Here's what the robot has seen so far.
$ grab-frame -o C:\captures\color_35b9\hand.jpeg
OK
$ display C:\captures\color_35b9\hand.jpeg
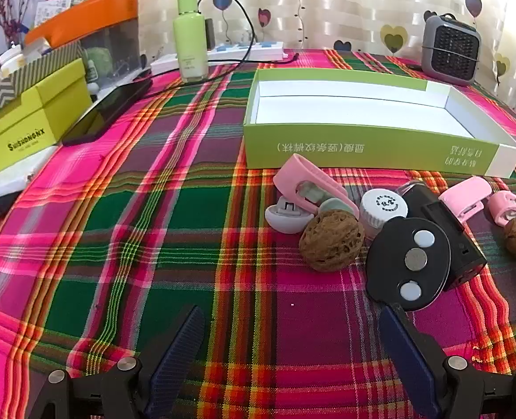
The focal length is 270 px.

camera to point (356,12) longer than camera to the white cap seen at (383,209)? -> Yes.
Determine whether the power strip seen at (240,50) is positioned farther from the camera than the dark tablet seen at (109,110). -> Yes.
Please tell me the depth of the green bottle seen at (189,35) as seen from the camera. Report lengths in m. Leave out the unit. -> 0.329
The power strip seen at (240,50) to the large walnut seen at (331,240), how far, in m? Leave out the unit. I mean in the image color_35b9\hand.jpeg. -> 0.432
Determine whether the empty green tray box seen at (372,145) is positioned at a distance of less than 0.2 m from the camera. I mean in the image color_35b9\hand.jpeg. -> Yes.
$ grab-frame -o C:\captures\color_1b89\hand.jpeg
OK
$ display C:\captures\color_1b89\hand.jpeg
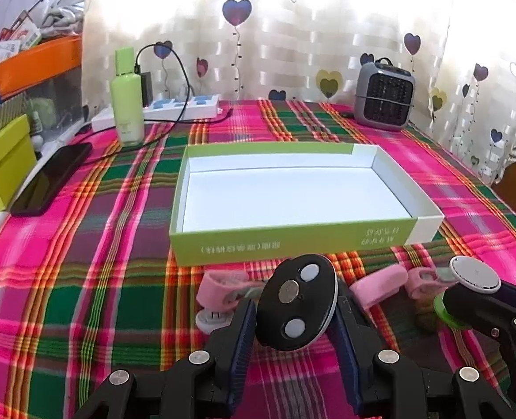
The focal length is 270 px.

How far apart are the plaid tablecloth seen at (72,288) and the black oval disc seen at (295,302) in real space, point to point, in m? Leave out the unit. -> 0.188
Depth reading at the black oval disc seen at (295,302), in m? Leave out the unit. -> 0.107
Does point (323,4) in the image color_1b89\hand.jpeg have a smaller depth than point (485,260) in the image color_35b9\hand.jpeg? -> No.
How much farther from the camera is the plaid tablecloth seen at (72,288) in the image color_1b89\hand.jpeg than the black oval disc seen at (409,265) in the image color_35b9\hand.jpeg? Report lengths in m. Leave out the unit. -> 0.077
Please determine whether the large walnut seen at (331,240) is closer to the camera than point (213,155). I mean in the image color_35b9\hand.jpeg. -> Yes.
